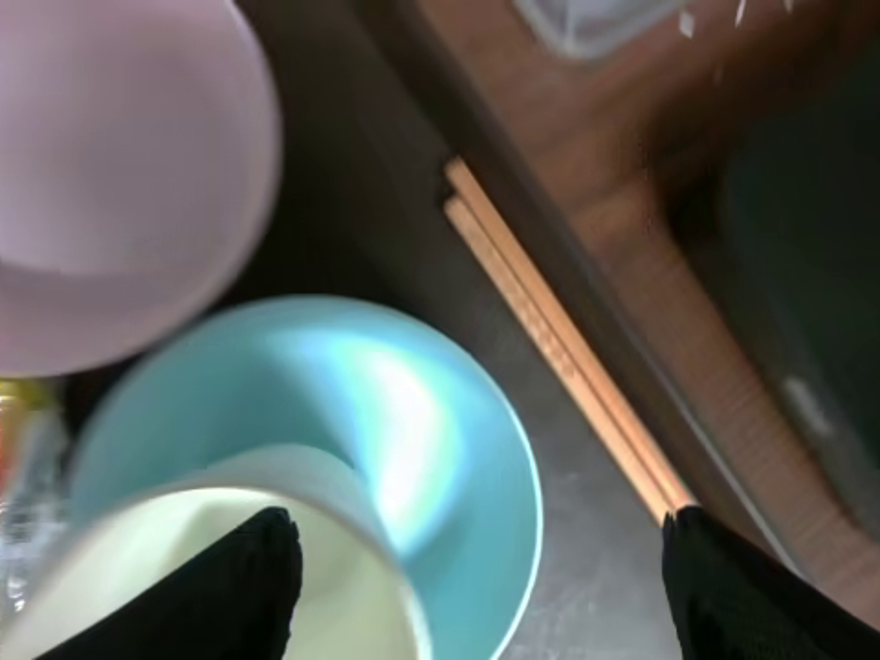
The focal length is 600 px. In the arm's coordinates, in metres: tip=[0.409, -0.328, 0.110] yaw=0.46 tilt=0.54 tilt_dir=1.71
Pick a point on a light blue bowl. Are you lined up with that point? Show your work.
Light blue bowl: pixel (321, 373)
Going straight down, the gripper lands at: (417, 454)
Gap right in the picture ≈ -0.029 m
Gap up in the picture ≈ 0.025 m
Picture right, in the arm's axes = (cos(yaw), sin(yaw)) = (cos(0.46), sin(0.46)) = (0.896, 0.444)
Picture up, in the arm's axes = (-sin(yaw), cos(yaw)) = (-0.444, 0.896)
Move = gap right × picture right + gap up × picture up = -0.029 × (0.896, 0.444) + 0.025 × (-0.444, 0.896) = (-0.037, 0.010) m
Target = tip + move = (0.409, -0.328) + (-0.037, 0.010) = (0.372, -0.318) m
Length of the move = √((-0.037)² + 0.010²) = 0.038 m
Lined up (within 0.02 m)? 0.038 ≥ 0.02, so no
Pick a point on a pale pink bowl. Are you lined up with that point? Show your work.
Pale pink bowl: pixel (81, 110)
Going straight down, the gripper lands at: (417, 454)
Gap right in the picture ≈ -0.107 m
Gap up in the picture ≈ 0.108 m
Picture right, in the arm's axes = (cos(yaw), sin(yaw)) = (cos(0.46), sin(0.46)) = (0.896, 0.444)
Picture up, in the arm's axes = (-sin(yaw), cos(yaw)) = (-0.444, 0.896)
Move = gap right × picture right + gap up × picture up = -0.107 × (0.896, 0.444) + 0.108 × (-0.444, 0.896) = (-0.144, 0.049) m
Target = tip + move = (0.409, -0.328) + (-0.144, 0.049) = (0.265, -0.279) m
Length of the move = √((-0.144)² + 0.049²) = 0.152 m
Lined up (within 0.02 m)? 0.152 ≥ 0.02, so no
